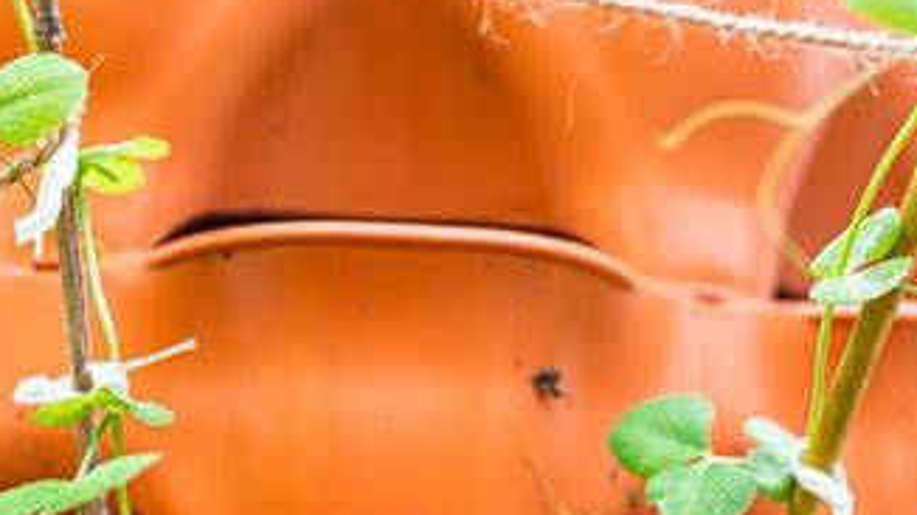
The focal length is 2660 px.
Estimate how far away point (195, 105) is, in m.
0.798
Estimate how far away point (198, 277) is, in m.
0.759
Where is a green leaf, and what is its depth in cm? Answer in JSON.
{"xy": [43, 496], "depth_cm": 69.6}
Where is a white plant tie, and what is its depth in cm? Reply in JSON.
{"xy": [97, 378], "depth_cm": 71.1}
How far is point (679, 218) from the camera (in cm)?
82.0
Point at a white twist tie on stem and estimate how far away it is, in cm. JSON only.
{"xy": [49, 192], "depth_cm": 67.6}
